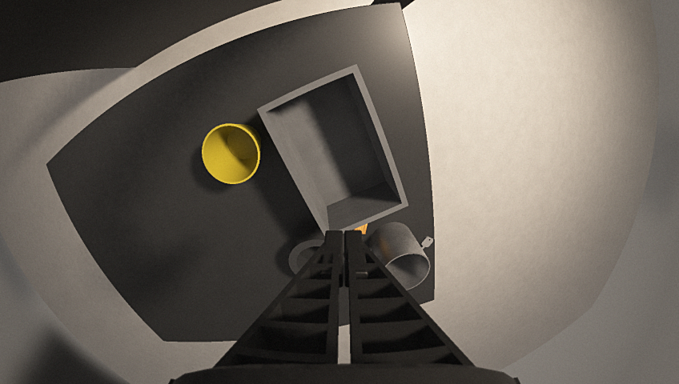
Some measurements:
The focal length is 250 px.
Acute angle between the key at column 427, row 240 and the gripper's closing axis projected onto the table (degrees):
57
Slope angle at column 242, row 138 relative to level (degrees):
0
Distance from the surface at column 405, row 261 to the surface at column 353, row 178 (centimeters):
22.0
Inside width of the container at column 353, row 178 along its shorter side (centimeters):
12.0
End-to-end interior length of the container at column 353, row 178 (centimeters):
20.1
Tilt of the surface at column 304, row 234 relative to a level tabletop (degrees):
90
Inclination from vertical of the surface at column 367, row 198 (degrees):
0
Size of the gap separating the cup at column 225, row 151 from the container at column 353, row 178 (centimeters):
2.7
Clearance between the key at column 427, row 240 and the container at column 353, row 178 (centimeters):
16.8
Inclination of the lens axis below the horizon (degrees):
65
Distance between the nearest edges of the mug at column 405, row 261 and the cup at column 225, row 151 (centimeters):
24.6
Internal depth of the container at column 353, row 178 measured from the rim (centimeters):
9.2
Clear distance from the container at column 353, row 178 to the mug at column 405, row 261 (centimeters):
8.5
